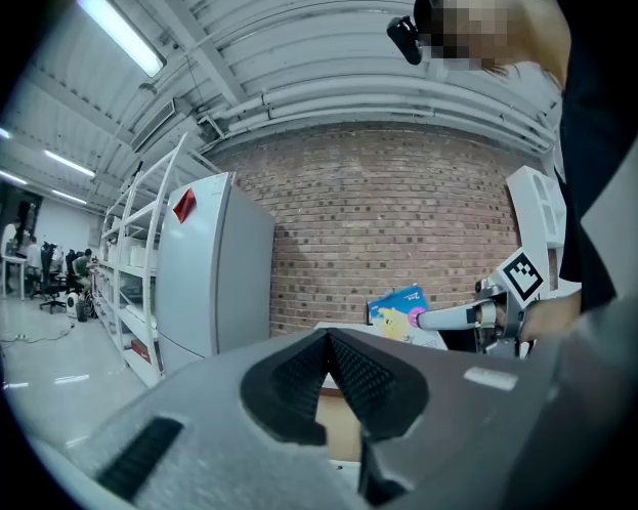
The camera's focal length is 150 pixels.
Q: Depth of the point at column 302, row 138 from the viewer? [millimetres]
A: 1278mm
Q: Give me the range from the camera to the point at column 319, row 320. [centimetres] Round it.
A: 103cm
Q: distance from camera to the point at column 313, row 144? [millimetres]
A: 1240mm
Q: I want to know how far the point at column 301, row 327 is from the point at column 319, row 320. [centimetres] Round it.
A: 14cm
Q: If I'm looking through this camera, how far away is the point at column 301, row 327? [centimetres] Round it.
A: 105cm
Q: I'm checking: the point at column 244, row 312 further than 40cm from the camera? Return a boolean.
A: true
